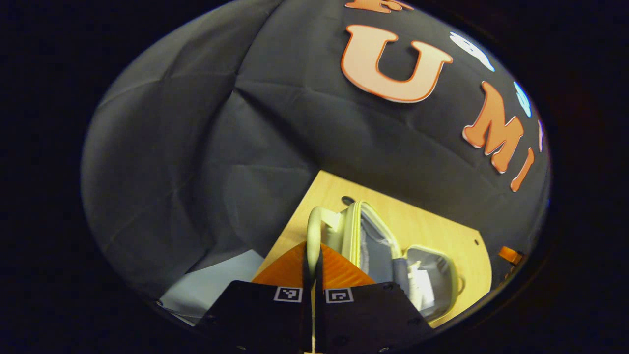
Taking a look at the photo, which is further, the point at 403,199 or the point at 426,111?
the point at 403,199

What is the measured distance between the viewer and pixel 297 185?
69.5 centimetres

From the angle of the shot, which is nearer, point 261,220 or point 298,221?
point 298,221

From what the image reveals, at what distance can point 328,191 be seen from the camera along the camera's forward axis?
0.575 m

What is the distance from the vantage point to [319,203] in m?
0.511

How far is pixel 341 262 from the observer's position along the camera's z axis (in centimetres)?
10.5

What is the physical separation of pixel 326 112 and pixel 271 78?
0.259 m

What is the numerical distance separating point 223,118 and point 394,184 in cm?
74.3

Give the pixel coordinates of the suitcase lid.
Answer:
[351, 236]

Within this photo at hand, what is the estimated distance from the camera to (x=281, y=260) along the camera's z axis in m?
0.106

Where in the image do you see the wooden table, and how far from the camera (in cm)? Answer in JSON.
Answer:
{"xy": [428, 231], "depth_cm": 53.6}

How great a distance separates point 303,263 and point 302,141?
0.547m

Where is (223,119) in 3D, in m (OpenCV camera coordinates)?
(-0.355, -0.275, 0.502)

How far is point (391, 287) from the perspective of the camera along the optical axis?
0.197ft

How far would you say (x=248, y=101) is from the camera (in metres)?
0.504

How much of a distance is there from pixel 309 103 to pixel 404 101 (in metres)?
0.318

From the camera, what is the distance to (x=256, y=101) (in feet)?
1.655

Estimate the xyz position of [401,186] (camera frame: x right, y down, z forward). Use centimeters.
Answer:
(35.6, 2.7, 56.5)

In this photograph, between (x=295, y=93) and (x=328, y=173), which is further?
(x=328, y=173)
